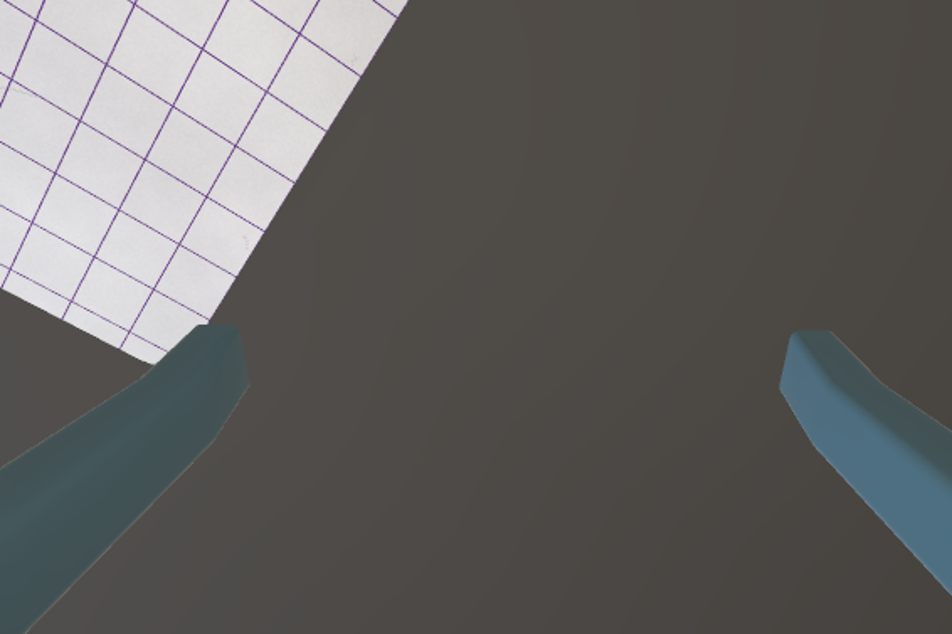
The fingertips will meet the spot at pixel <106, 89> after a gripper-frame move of 0.109 m to the left, 0.039 m up and 0.070 m forward.
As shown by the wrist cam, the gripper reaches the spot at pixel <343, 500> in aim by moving down.
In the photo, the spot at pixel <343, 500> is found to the left of the gripper.
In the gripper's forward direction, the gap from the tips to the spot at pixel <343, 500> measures 0.068 m.
